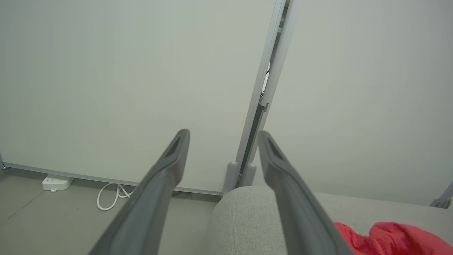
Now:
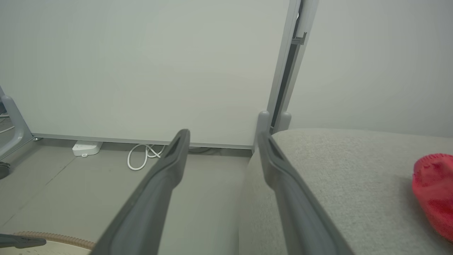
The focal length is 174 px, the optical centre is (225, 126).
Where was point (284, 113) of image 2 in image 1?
[250, 165]
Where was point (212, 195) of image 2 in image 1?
[177, 241]
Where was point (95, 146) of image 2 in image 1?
[66, 182]
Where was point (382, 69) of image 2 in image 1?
[329, 134]
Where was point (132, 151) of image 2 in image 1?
[103, 190]
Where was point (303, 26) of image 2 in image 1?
[266, 97]
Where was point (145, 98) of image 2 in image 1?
[126, 141]
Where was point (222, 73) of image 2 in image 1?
[198, 127]
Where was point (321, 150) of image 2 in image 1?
[264, 210]
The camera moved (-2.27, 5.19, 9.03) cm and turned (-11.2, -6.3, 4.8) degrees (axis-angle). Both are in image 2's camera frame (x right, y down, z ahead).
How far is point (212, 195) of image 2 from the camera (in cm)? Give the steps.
Same point in image 1: (177, 241)
Lens distortion: small
With the camera's turn undone = (177, 241) rotated by (11.2, 6.3, -4.8) degrees = (208, 198)
Disparity in x = 208 - 212 = -4 px, too small to triangulate
Estimated depth ≈ 59.9 cm
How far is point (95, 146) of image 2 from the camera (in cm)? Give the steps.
Same point in image 1: (66, 182)
Lens distortion: too large to triangulate
Estimated depth ≈ 71.8 cm
